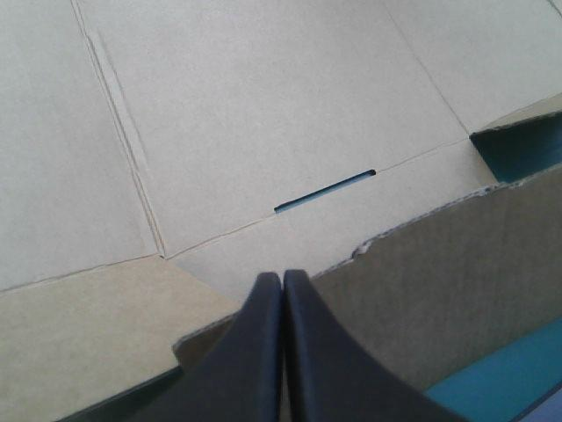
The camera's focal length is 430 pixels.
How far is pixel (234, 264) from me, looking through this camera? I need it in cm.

21.4 cm

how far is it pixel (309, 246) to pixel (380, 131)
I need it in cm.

7.8 cm

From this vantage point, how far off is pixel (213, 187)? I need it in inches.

8.9 in

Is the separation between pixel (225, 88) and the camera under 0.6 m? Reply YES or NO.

YES

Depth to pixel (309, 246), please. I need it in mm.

219 mm

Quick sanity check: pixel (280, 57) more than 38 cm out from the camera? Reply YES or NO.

NO

